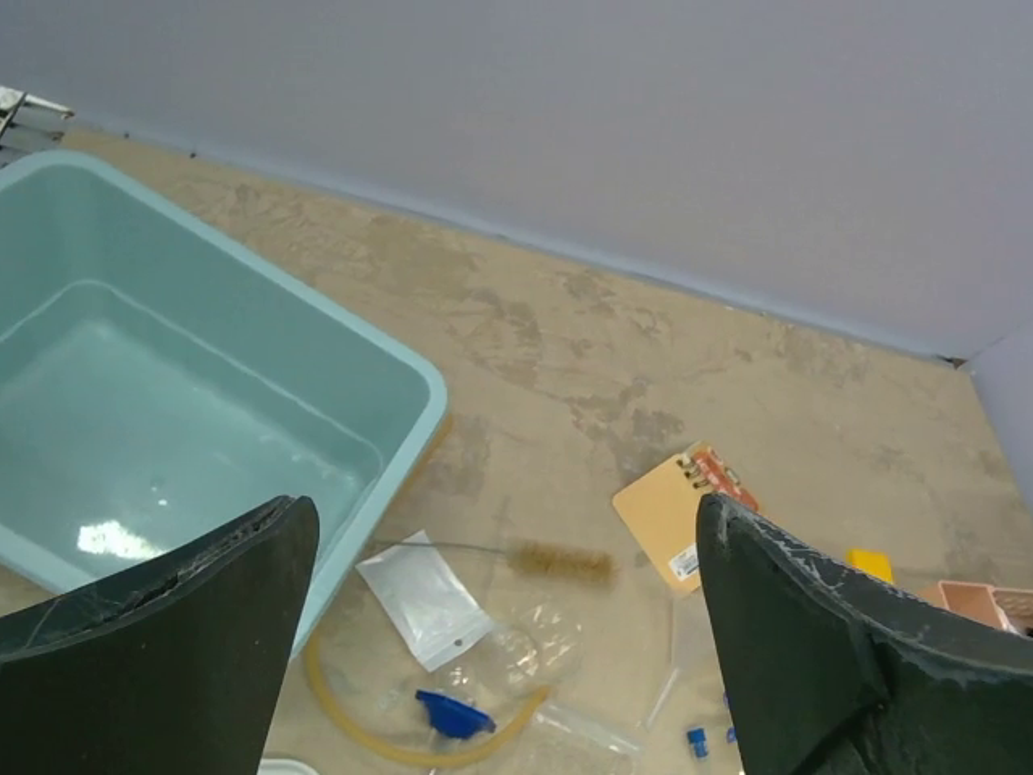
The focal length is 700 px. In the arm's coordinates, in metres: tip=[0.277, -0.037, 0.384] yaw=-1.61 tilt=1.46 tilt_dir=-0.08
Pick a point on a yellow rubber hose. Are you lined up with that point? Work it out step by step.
Yellow rubber hose: pixel (497, 741)
Spot straight below the gripper: (299, 759)
Offset right in the image ≈ 0.128 m
Offset up in the image ≈ 0.018 m
Image right, in the arm's axes = (cos(yaw), sin(yaw)) = (cos(-1.61), sin(-1.61)) = (-0.039, -0.999)
Image up, in the arm's axes = (-sin(yaw), cos(yaw)) = (0.999, -0.039)
Move = offset right × image right + offset up × image up = 0.128 × (-0.039, -0.999) + 0.018 × (0.999, -0.039) = (0.013, -0.129) m
New position = tip + move = (0.277, -0.037) + (0.013, -0.129) = (0.290, -0.166) m
Length of the move = √(0.013² + (-0.129)²) = 0.130 m
Lined up (within 0.02 m)? 0.130 ≥ 0.02, so no
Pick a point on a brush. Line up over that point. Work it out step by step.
Brush: pixel (556, 561)
Spot straight below the gripper: (299, 759)
Offset right in the image ≈ 0.173 m
Offset up in the image ≈ 0.156 m
Image right, in the arm's axes = (cos(yaw), sin(yaw)) = (cos(-1.61), sin(-1.61)) = (-0.039, -0.999)
Image up, in the arm's axes = (-sin(yaw), cos(yaw)) = (0.999, -0.039)
Move = offset right × image right + offset up × image up = 0.173 × (-0.039, -0.999) + 0.156 × (0.999, -0.039) = (0.149, -0.179) m
New position = tip + move = (0.277, -0.037) + (0.149, -0.179) = (0.426, -0.216) m
Length of the move = √(0.149² + (-0.179)²) = 0.233 m
Already lined up (within 0.02 m)? 0.233 ≥ 0.02, so no
